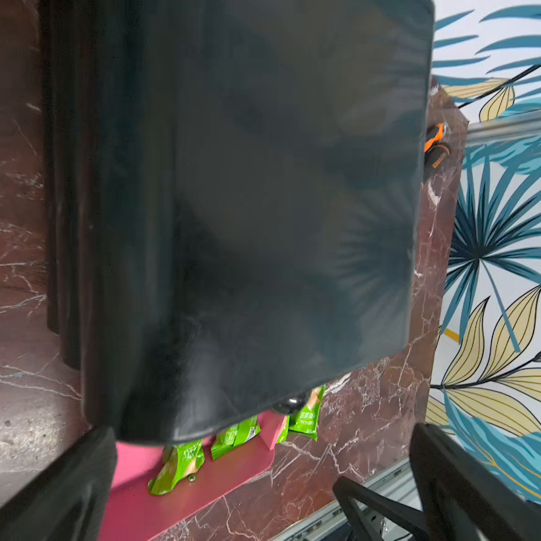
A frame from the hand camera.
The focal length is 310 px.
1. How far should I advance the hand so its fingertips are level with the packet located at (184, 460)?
9.6 centimetres.
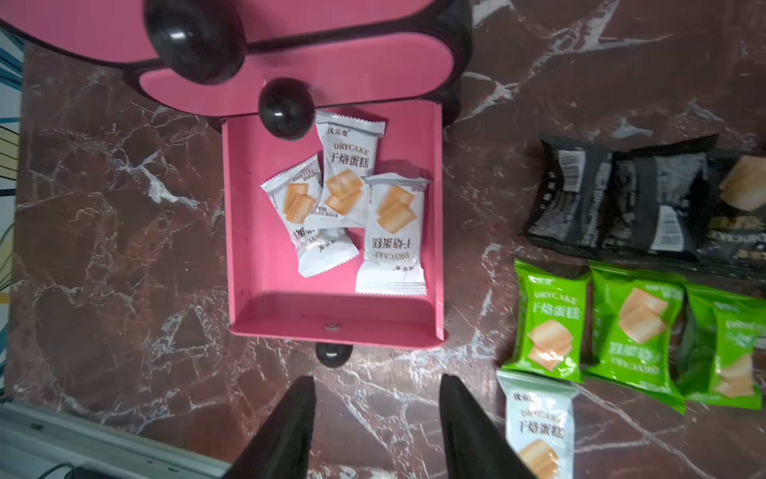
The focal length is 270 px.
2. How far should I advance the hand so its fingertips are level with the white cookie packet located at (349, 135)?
15.9 centimetres.
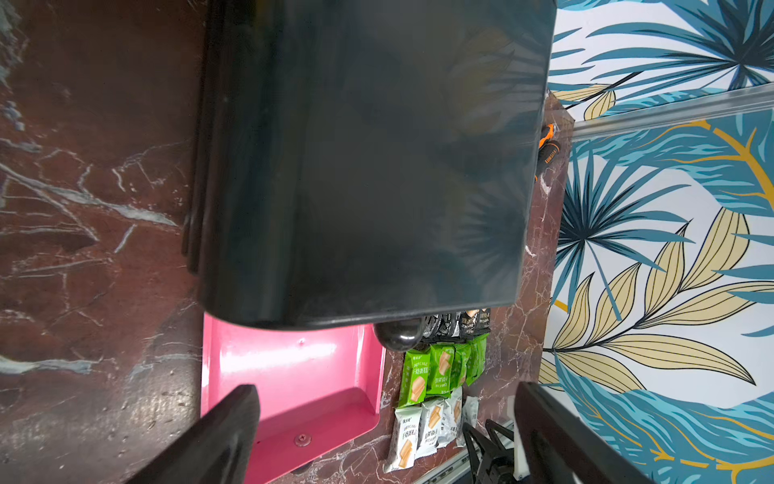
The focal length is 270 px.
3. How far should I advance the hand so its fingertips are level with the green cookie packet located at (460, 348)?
25.6 centimetres.
